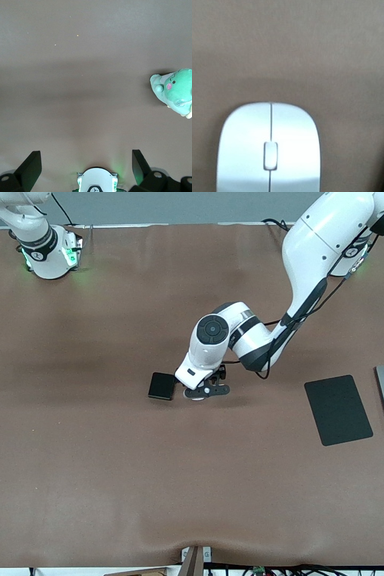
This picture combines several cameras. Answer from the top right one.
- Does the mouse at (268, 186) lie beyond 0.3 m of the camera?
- Nope.
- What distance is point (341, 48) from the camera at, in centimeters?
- Around 16.3 cm.
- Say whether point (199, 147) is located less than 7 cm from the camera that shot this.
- Nope.
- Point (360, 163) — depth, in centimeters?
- Around 17.4 cm.
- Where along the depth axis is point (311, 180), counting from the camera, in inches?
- Around 6.1 in.
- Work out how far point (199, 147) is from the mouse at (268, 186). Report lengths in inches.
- Around 1.8 in.
